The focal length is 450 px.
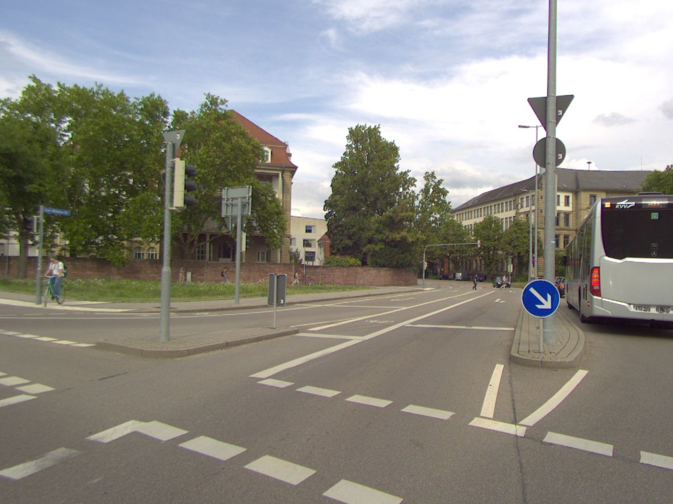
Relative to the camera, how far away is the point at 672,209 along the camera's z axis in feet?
32.0

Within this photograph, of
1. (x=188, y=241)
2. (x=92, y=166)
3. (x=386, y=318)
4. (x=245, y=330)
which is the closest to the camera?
(x=245, y=330)

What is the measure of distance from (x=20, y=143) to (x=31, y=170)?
77.4 inches

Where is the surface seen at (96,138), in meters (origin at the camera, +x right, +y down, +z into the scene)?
(-22.20, -10.08, 43.15)

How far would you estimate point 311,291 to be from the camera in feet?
93.2

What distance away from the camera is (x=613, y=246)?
10115mm

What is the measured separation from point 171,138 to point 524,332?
7.72 m

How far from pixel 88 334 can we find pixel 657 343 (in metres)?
11.2

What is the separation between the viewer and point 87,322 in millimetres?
11328

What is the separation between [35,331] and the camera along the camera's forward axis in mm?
9278

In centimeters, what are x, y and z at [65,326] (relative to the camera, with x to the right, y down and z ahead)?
(-605, 160, 1039)

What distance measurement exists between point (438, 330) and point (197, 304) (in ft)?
35.9

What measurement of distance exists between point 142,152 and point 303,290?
2385cm

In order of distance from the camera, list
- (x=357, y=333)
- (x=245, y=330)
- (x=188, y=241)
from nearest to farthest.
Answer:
1. (x=245, y=330)
2. (x=357, y=333)
3. (x=188, y=241)

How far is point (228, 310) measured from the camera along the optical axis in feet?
52.6

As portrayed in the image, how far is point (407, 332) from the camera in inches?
398

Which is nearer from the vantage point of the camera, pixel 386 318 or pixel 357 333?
pixel 357 333

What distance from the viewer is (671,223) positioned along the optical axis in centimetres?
967

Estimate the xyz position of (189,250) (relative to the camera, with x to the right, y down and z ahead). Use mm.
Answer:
(-15864, -143, 49693)

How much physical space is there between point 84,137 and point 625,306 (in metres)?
44.4

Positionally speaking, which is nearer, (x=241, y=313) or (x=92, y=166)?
(x=241, y=313)

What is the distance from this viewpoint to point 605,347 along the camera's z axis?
8025 mm

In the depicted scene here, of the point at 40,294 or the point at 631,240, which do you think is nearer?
the point at 631,240
